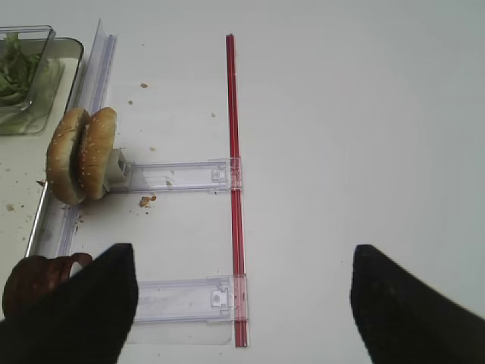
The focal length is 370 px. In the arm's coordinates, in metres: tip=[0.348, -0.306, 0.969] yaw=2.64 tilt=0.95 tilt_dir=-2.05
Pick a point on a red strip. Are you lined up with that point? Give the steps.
Red strip: pixel (238, 246)
Where the gripper would land if it went straight down: (248, 355)
Error right in the picture ≈ -0.010 m
Error up in the picture ≈ 0.094 m
Picture right, in the arm's axes = (cos(yaw), sin(yaw)) = (cos(2.64), sin(2.64)) = (-0.877, 0.481)
Picture up, in the arm's axes = (-sin(yaw), cos(yaw)) = (-0.481, -0.877)
Move = error right × picture right + error up × picture up = -0.010 × (-0.877, 0.481) + 0.094 × (-0.481, -0.877) = (-0.036, -0.087) m
Target = tip + move = (0.348, -0.306) + (-0.036, -0.087) = (0.312, -0.393) m
Distance to move = √((-0.036)² + (-0.087)²) = 0.094 m
Lined up (within 0.02 m)? 0.094 ≥ 0.02, so no
